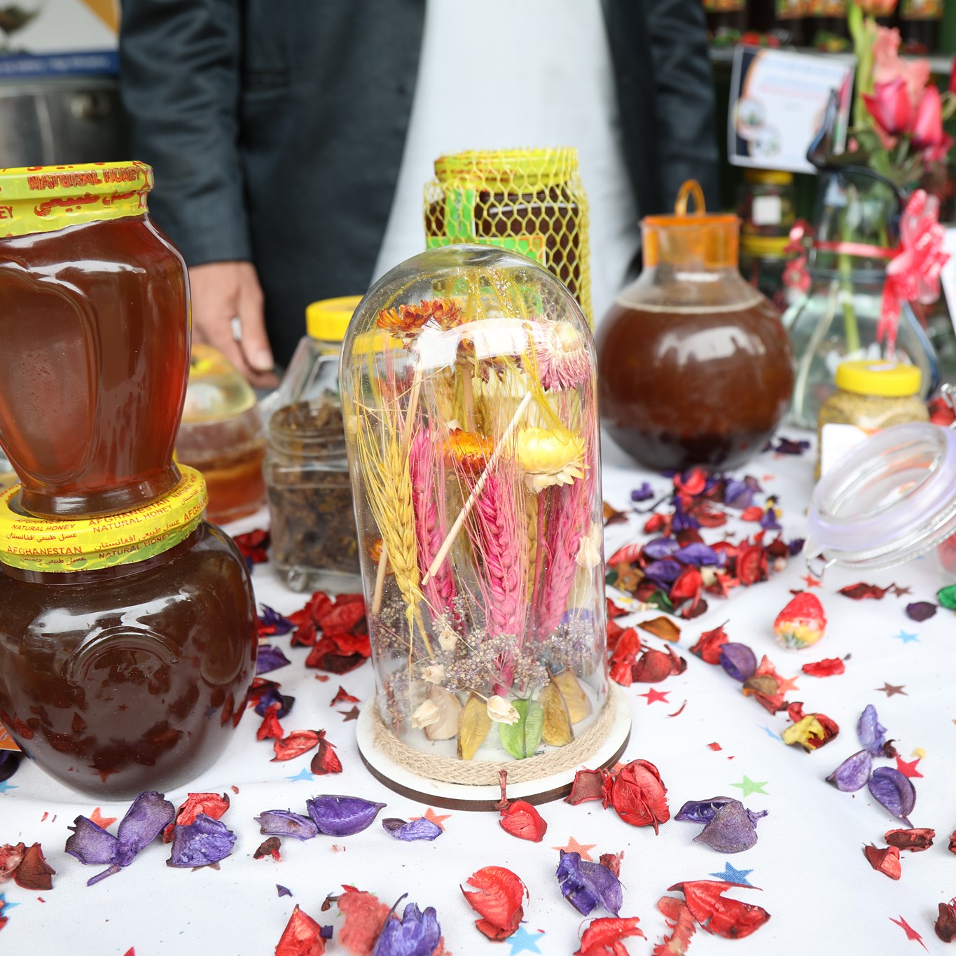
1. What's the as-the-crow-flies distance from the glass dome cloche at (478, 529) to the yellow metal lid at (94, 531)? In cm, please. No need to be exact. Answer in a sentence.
The distance separating the glass dome cloche at (478, 529) and the yellow metal lid at (94, 531) is roughly 14 centimeters.
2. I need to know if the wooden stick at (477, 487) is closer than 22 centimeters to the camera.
nope
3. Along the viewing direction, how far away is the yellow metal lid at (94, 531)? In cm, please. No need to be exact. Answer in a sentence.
The camera is separated from the yellow metal lid at (94, 531) by 36 centimeters.
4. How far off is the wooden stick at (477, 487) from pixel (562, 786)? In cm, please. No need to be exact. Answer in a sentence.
distance from pixel (562, 786) to the wooden stick at (477, 487) is roughly 12 centimeters
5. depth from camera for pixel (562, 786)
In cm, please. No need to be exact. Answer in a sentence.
The z-distance from the camera to pixel (562, 786) is 39 centimeters.
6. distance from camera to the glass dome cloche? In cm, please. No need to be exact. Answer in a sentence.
The depth of the glass dome cloche is 39 centimeters.
